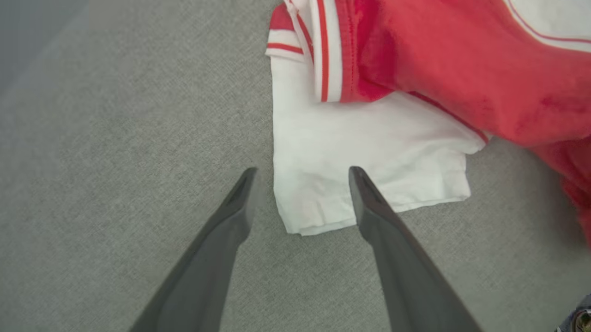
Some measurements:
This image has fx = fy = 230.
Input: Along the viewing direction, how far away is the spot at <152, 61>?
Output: Roughly 16.2 centimetres.
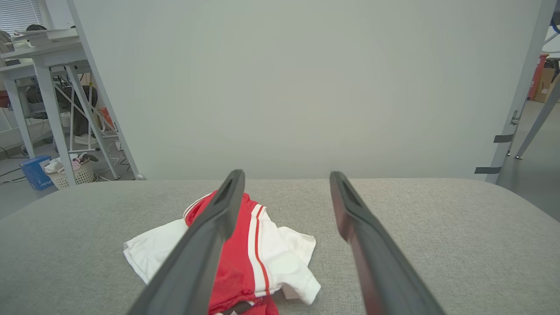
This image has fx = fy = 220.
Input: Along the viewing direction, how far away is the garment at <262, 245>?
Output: Roughly 26.7 centimetres.
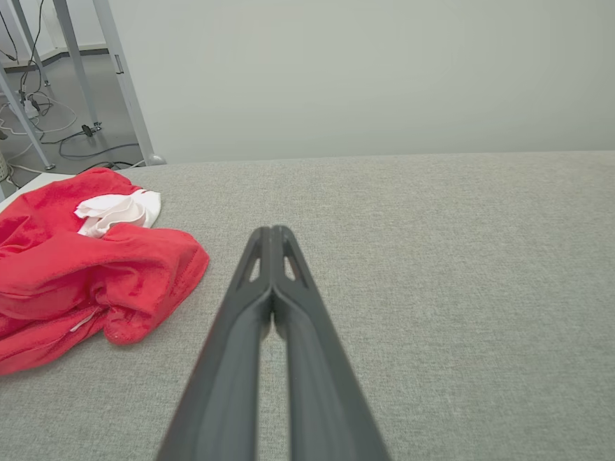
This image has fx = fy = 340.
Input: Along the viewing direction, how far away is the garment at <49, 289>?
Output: Roughly 20.1 centimetres.
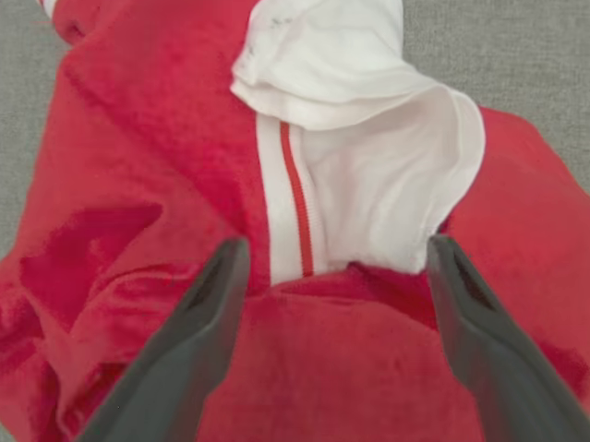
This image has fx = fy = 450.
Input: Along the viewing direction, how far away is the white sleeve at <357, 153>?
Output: Roughly 12.9 centimetres.
